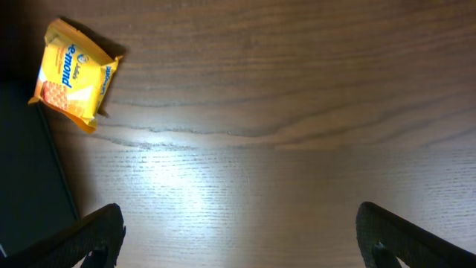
**For alignment with the crinkled yellow snack packet, what lateral step should the arm take?**
0.131 meters to the left

**What is the depth gap between the gripper fingertips and the crinkled yellow snack packet, along the approach direction only?**
0.130 meters

